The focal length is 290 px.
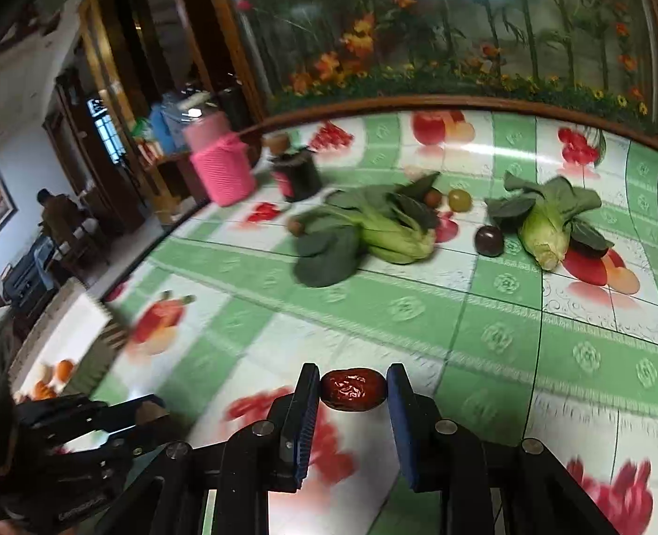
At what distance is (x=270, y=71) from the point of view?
3.760ft

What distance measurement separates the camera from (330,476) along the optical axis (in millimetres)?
125

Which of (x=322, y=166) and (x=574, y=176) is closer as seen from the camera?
(x=574, y=176)

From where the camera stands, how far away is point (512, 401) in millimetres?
126

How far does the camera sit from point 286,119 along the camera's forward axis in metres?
1.193

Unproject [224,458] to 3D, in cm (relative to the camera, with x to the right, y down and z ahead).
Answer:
(-2.8, 4.9, 6.0)

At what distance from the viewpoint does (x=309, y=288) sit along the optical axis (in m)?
0.241

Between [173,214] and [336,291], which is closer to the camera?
[336,291]

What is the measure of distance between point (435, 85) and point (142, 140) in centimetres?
179.5

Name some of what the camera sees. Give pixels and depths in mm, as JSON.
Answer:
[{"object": "dark plum", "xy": [489, 241], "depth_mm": 210}, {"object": "green olive-like fruit", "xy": [459, 200], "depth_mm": 264}, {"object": "wrinkled red jujube", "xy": [353, 390], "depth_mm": 102}]

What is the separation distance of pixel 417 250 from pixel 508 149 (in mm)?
236

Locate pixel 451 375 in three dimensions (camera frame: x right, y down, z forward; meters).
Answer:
(0.072, 0.063, 0.151)

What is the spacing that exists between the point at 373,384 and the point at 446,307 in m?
0.110

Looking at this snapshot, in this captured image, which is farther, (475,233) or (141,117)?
(141,117)

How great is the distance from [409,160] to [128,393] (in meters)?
0.437

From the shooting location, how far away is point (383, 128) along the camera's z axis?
401 millimetres

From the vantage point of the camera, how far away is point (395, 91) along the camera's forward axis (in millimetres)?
976

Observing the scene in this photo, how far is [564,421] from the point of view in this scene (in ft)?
0.343
